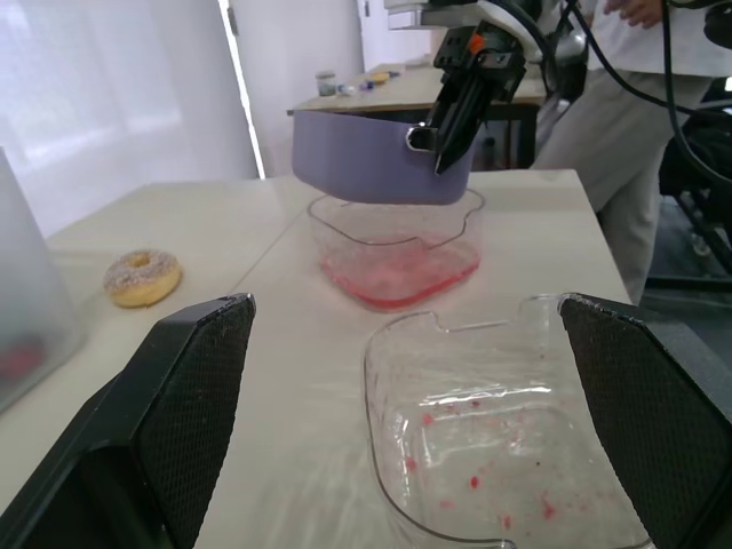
Which is more close to camera, the point at (620, 332) or the point at (117, 102)?
Answer: point at (620, 332)
closer to camera: the point at (355, 527) or the point at (57, 77)?
Answer: point at (355, 527)
Give me the range from the camera to the point at (638, 33). Answer in centimeters. Number only.
Answer: 79.0
What is the true 3D distance from the point at (117, 102) to the point at (620, 332), in centimeters? Number only.
Answer: 112.3
Please compare the point at (337, 251) and the point at (709, 508) and say which is nearer to the camera.
Answer: point at (709, 508)
